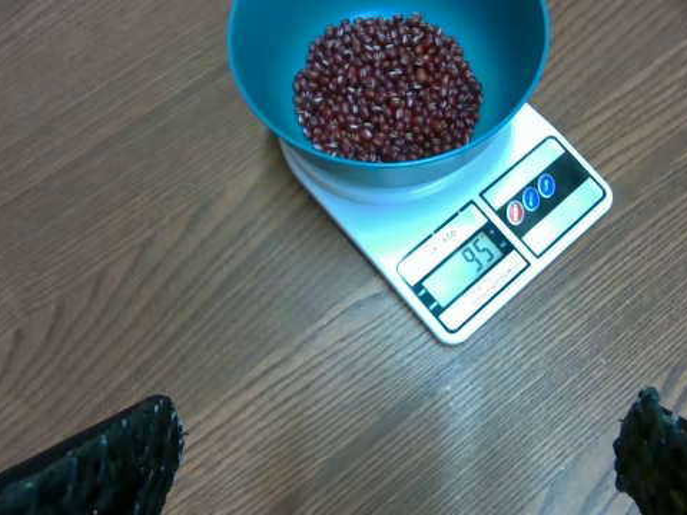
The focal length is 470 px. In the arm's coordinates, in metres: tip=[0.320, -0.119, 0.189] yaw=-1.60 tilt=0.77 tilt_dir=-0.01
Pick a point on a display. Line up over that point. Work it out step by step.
Display: pixel (481, 253)
Where the gripper would land: (413, 415)
Error right in the image ≈ 0.042 m
Error up in the image ≈ 0.096 m
Image right, in the arm's axes = (cos(yaw), sin(yaw)) = (cos(-1.60), sin(-1.60)) = (-0.029, -1.000)
Image up, in the arm's axes = (-sin(yaw), cos(yaw)) = (1.000, -0.029)
Move = error right × image right + error up × image up = 0.042 × (-0.029, -1.000) + 0.096 × (1.000, -0.029) = (0.095, -0.045) m
New position = tip + move = (0.320, -0.119) + (0.095, -0.045) = (0.415, -0.164) m
Distance to move = √(0.095² + (-0.045)²) = 0.105 m
Lined up before the move (within 0.02 m)? 0.105 ≥ 0.02, so no
